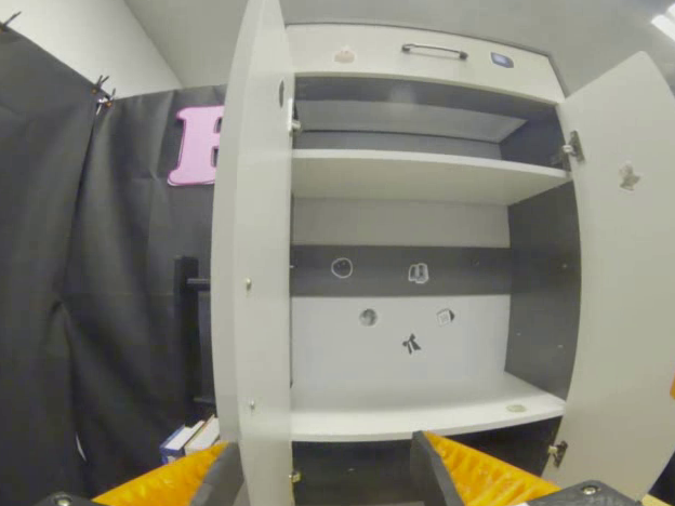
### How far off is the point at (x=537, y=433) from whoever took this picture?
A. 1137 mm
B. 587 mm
B

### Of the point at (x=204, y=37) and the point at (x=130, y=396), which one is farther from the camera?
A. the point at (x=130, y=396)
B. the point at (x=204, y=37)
B

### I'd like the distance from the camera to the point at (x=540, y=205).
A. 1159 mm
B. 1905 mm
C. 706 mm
C

